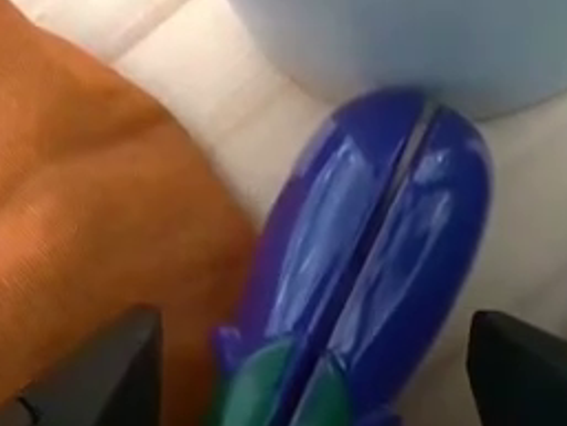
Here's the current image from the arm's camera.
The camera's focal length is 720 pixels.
Given pixel x=415, y=98 and pixel x=62, y=23, return the one farther from the camera.
pixel x=62, y=23

Taking pixel x=466, y=246 as the closer one, how much farther is pixel x=221, y=193? A rough figure will do. Don't use digits.
twenty-one millimetres

Not the pixel distance, the real one: how far is pixel x=415, y=98 from pixel x=466, y=246? A rough figure will do. Don't use digits.
twenty-five millimetres

Compute the depth of pixel x=177, y=294 in camera coordinates. A rough figure will do. Don't use digits.
one hundred twenty millimetres

I'm wondering how far pixel x=177, y=294 is from pixel x=221, y=193. A rough figure will do. Don't use digits.
twenty-four millimetres

I want to know how far pixel x=332, y=252 is from the camera. A rough figure will do. Don't use digits.
one hundred six millimetres

Where along the depth axis is pixel x=283, y=341, counting from the camera? A rough figure will do. Don't use digits.
one hundred two millimetres

